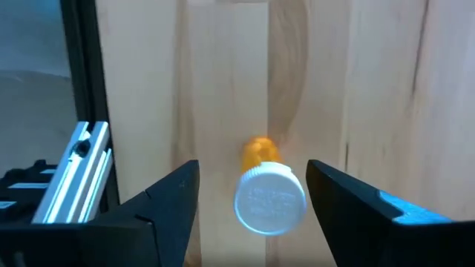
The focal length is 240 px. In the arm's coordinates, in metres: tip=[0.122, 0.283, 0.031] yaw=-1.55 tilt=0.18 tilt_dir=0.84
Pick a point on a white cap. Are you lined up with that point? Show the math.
White cap: at (271, 200)
Going straight down, the gripper lands at: (260, 175)
Error right in the picture ≈ 0.005 m
Error up in the picture ≈ 0.003 m
Picture right, in the arm's axes = (cos(yaw), sin(yaw)) = (cos(-1.55), sin(-1.55)) = (0.021, -1.000)
Picture up, in the arm's axes = (-sin(yaw), cos(yaw)) = (1.000, 0.021)
Move = error right × picture right + error up × picture up = 0.005 × (0.021, -1.000) + 0.003 × (1.000, 0.021) = (0.003, -0.005) m
Goal = tip + move = (0.122, 0.283) + (0.003, -0.005) = (0.125, 0.278) m
Length of the move = √(0.003² + (-0.005)²) = 0.006 m
Lined up (within 0.02 m)? 0.006 < 0.02, so yes
